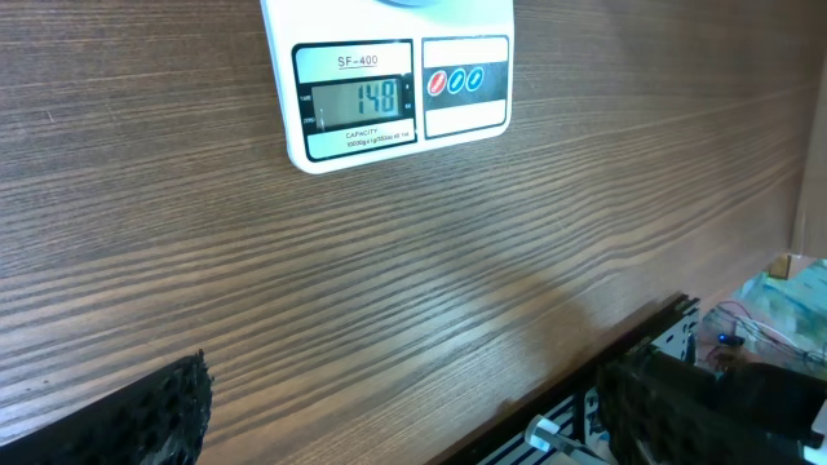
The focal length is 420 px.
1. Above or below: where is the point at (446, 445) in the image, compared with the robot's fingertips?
Below
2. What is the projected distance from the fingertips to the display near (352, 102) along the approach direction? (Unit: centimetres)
14.9 cm
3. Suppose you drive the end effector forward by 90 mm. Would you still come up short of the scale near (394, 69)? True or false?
True
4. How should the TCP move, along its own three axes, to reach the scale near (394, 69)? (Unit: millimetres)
Left: 10 mm, up: 53 mm, forward: 165 mm
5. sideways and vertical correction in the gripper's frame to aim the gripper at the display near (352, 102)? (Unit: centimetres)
Left: 3.1 cm, up: 3.8 cm
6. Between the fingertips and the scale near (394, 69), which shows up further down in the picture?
The fingertips
